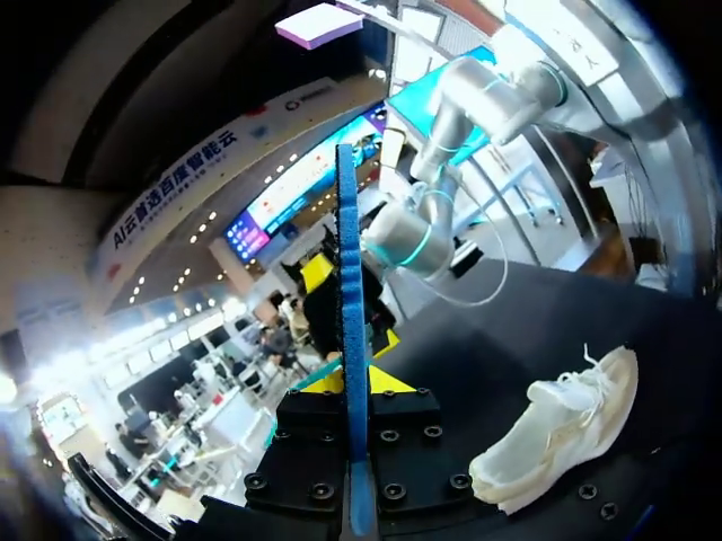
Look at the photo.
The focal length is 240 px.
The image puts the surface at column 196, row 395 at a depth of 406 cm.
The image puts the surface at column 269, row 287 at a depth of 612 cm.
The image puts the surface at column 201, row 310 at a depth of 578 cm.
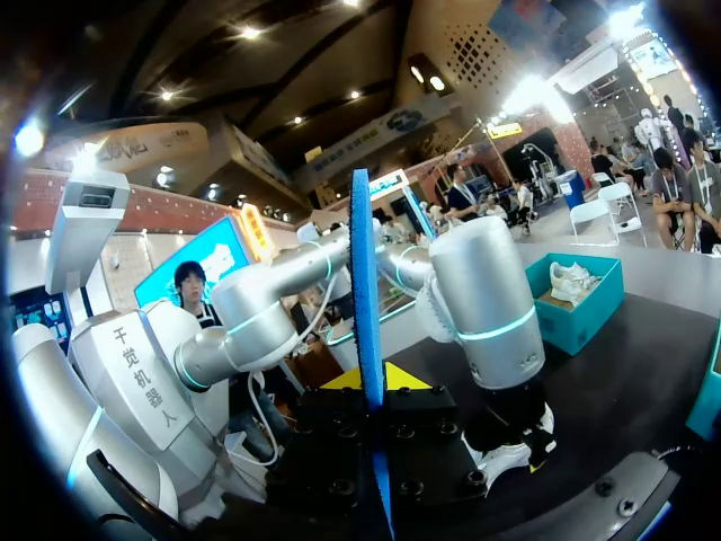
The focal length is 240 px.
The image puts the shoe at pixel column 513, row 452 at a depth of 26 cm.
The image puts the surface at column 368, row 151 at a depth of 621 cm.
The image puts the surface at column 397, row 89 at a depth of 551 cm.
